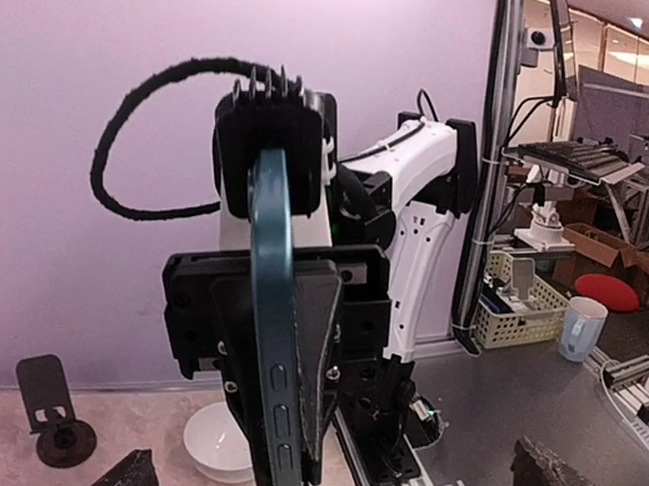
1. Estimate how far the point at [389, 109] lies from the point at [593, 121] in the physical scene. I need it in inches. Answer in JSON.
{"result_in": 150.8}
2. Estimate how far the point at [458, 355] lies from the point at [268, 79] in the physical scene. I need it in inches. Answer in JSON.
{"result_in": 29.4}
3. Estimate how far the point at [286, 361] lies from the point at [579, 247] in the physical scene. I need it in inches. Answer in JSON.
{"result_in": 126.6}
